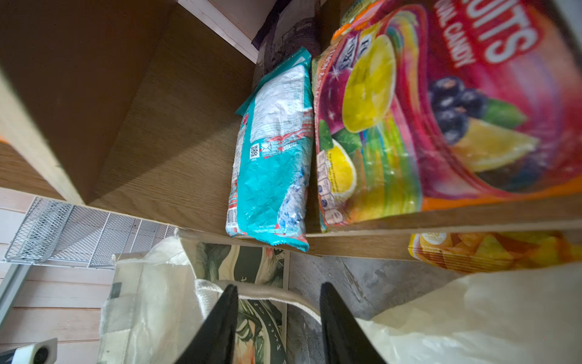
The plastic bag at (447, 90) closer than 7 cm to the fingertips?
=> no
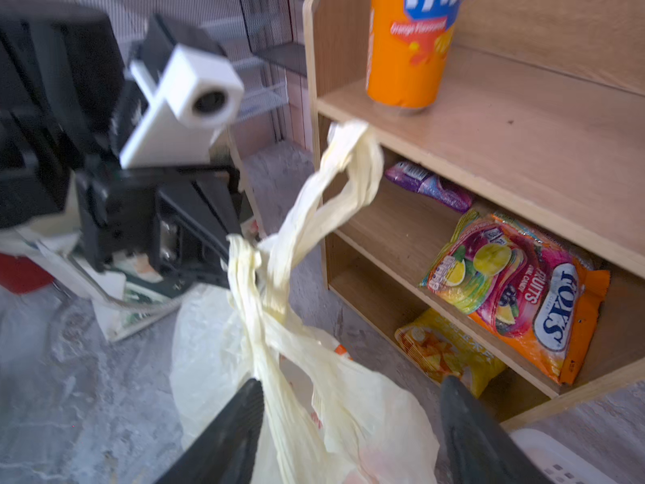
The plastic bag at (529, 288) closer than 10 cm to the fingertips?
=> no
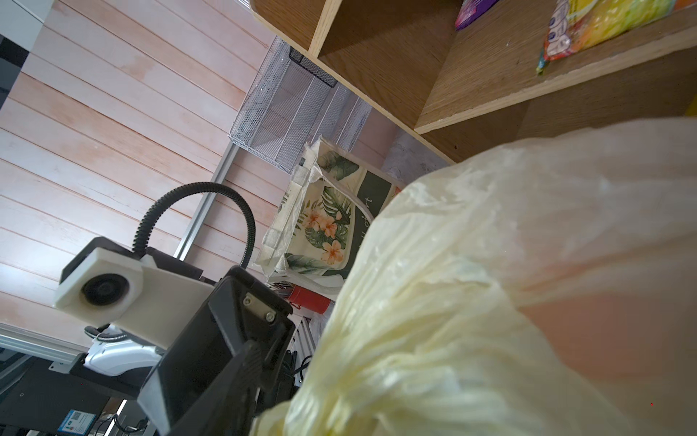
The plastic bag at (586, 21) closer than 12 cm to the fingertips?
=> no
